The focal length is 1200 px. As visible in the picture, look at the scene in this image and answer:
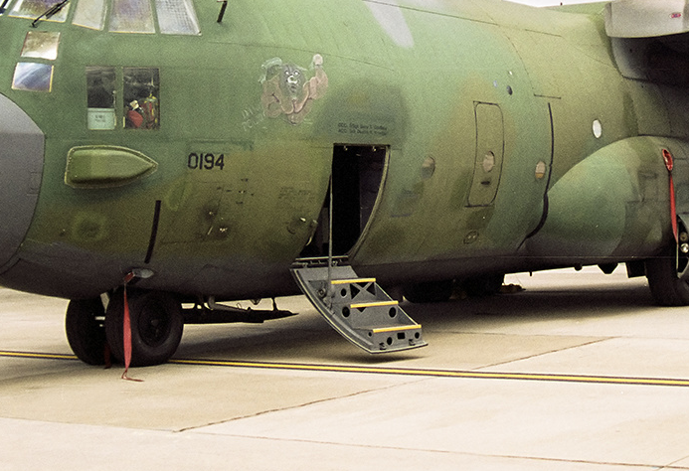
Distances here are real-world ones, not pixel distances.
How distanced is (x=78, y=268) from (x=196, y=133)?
1.57 metres

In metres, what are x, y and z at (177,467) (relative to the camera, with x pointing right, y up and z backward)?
(-0.95, -1.33, -7.18)

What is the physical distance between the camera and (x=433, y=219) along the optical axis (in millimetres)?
13337

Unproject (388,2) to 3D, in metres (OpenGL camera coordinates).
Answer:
(0.49, 2.64, -13.50)

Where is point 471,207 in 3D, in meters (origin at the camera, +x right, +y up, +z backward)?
(1.47, 0.32, -13.81)

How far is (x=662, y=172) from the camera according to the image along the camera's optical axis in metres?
16.6

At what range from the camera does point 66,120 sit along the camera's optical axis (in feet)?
34.8

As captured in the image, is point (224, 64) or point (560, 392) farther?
point (224, 64)

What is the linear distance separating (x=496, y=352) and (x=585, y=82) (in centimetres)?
498

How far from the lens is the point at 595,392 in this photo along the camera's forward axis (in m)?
9.38

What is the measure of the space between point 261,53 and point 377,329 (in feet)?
9.74

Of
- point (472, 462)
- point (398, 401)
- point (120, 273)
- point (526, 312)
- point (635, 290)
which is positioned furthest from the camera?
point (635, 290)

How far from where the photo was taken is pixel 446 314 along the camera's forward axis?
56.8ft

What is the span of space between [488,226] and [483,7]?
10.1 feet

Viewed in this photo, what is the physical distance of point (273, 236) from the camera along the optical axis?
38.8ft

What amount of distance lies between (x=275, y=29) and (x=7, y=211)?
10.2 feet

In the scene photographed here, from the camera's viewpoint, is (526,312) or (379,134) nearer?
(379,134)

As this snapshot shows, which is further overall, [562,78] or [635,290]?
[635,290]

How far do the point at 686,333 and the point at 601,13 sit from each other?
592 cm

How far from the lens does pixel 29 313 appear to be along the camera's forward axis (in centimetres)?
2026

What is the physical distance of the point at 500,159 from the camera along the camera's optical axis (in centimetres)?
1403

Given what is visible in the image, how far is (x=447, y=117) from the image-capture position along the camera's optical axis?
43.4 ft

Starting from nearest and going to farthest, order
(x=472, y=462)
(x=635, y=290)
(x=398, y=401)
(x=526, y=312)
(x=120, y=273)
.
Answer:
1. (x=472, y=462)
2. (x=398, y=401)
3. (x=120, y=273)
4. (x=526, y=312)
5. (x=635, y=290)
